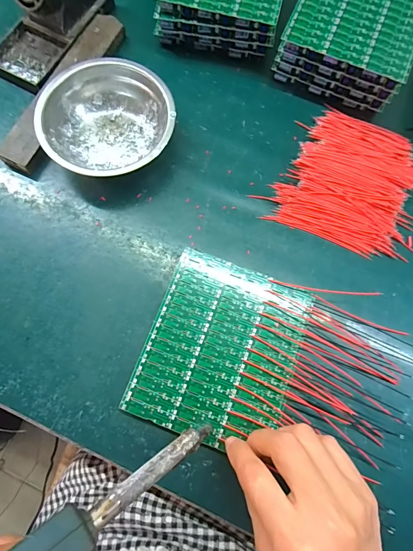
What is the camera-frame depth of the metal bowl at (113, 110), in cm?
33.0
